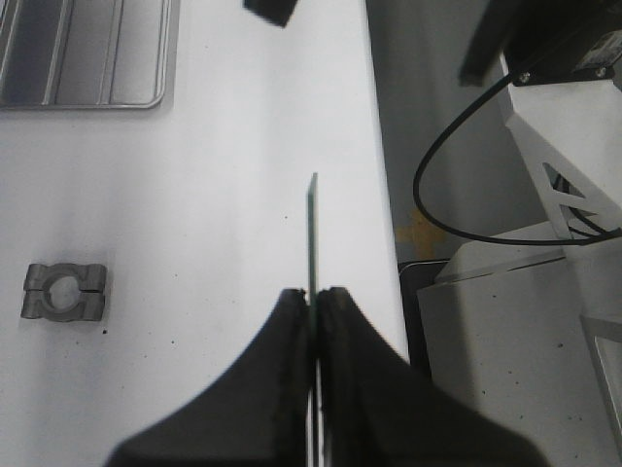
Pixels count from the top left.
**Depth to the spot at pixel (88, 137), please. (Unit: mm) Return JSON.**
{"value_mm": 390}

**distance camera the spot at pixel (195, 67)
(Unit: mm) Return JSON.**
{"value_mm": 419}

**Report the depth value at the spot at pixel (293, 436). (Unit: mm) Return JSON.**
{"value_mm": 63}

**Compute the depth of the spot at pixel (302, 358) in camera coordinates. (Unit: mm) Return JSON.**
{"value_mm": 95}

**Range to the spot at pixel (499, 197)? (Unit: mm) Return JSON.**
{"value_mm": 1210}

